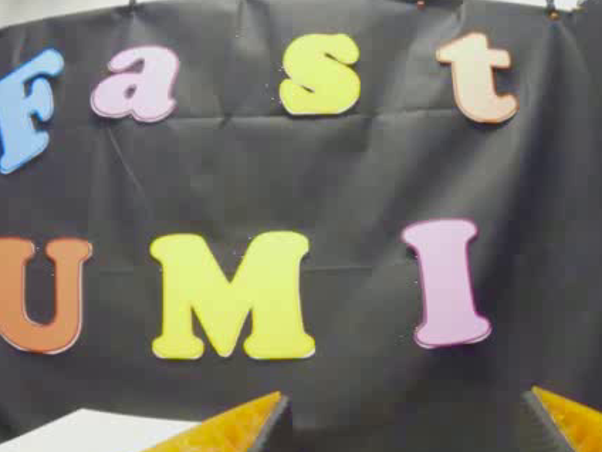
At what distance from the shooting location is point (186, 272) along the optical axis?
96.9 cm

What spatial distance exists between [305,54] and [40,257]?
83.4 centimetres

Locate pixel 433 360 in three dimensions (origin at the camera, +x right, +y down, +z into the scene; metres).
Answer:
(0.265, 0.317, 0.868)

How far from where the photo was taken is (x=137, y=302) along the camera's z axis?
3.134 feet

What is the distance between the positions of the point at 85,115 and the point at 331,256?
721 millimetres

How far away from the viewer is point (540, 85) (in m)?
0.92

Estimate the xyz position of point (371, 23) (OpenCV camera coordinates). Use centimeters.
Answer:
(15.6, -57.1, 101.7)

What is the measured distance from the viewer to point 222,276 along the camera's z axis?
95.9 centimetres

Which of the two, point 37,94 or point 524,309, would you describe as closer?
point 524,309

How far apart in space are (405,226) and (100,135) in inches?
30.06

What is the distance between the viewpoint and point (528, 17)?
0.98 m

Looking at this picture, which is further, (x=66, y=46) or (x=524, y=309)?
(x=66, y=46)

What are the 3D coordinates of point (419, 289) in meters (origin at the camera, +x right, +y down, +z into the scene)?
(0.240, 0.148, 0.896)

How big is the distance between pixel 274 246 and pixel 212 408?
425 mm

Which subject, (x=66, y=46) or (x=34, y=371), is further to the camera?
(x=66, y=46)

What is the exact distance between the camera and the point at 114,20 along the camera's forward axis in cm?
105.6

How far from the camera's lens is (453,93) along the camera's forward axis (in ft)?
3.13

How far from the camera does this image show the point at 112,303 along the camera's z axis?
3.123 ft

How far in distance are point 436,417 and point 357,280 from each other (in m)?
0.37

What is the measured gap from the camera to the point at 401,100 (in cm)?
97.5

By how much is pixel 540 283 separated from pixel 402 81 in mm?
607
